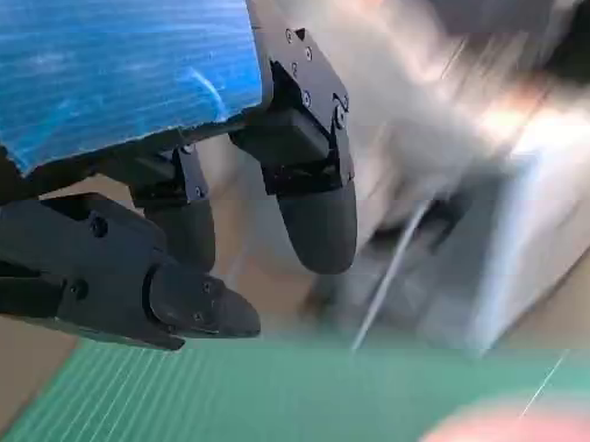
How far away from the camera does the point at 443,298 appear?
4.538 ft

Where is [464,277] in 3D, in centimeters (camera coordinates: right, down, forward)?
(49.9, 16.7, 136.0)

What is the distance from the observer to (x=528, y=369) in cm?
38.4

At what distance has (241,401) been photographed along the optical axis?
12.68 inches

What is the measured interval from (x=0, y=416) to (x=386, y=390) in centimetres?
27.2

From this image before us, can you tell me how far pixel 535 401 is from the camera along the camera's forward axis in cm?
34.4

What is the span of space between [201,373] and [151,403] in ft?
0.151

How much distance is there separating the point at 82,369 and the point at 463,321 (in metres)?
1.289

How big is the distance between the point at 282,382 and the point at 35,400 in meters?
0.177

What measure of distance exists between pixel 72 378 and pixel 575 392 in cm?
38.9

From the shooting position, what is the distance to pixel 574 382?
372 millimetres

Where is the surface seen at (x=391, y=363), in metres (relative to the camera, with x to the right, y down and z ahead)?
(0.080, 0.119, 0.379)

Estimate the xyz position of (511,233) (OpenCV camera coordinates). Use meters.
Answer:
(0.596, 0.035, 1.281)

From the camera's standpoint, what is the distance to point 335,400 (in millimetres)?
332

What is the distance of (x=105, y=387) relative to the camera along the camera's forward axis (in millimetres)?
323

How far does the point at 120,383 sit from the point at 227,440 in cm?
9.9

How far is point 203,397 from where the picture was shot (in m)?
0.324

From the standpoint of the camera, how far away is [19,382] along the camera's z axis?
31.4 cm
